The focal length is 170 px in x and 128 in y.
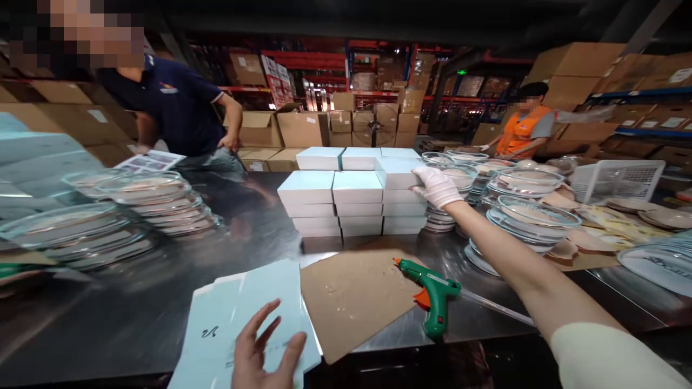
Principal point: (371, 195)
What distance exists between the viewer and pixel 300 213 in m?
0.479

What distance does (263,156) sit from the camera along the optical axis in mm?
1410

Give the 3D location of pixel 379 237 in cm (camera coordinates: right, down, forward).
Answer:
(2.6, 18.7, 58.1)

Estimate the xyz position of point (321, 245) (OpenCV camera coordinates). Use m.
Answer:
(-0.170, 0.223, 0.587)

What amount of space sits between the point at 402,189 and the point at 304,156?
31.6cm

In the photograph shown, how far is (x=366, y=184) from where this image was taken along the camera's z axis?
44.0cm

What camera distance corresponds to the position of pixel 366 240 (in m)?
0.573

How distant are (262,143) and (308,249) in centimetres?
138.5

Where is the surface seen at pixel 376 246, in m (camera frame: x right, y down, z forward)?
(0.016, 0.214, 0.545)

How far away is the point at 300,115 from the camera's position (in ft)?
4.813

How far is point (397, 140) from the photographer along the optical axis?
2526 mm

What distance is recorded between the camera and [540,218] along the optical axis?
45.9cm

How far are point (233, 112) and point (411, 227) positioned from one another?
1026mm

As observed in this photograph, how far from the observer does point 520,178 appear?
485mm

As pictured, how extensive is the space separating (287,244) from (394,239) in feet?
1.142

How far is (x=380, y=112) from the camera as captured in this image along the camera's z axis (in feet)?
7.677

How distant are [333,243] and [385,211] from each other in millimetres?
249
